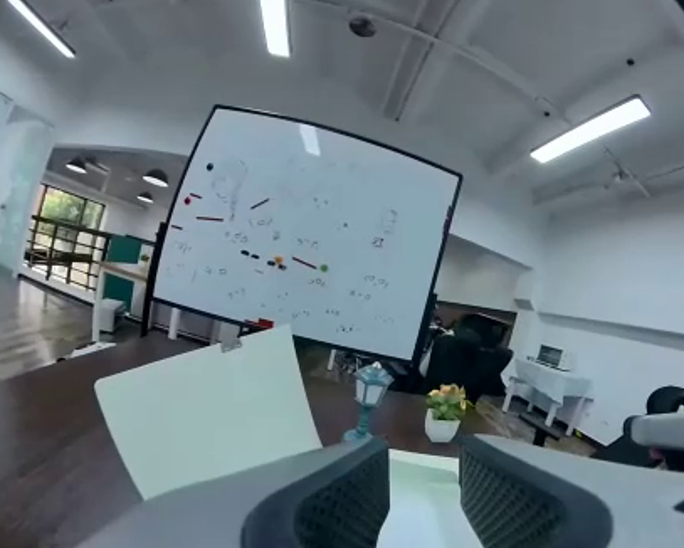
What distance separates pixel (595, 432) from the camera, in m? 1.420
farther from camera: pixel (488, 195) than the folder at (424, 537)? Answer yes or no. Yes
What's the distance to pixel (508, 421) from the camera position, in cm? 210.1
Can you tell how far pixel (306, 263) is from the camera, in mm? 1037
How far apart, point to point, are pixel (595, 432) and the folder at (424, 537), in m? 3.092
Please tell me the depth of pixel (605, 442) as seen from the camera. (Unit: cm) 125.9
